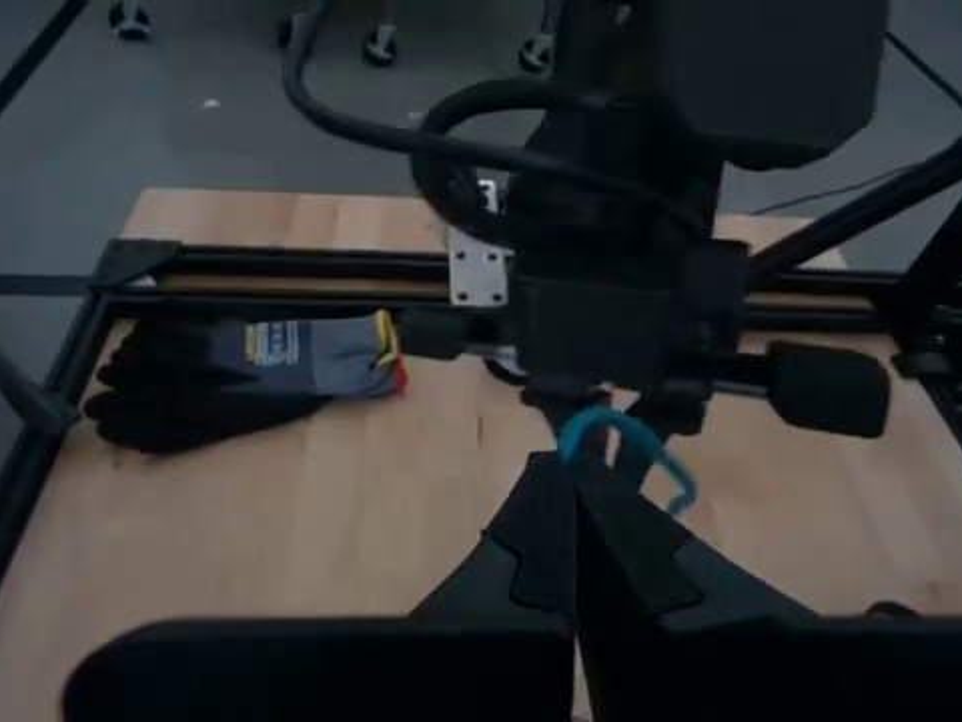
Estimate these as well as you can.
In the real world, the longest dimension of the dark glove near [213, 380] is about 0.22 metres.
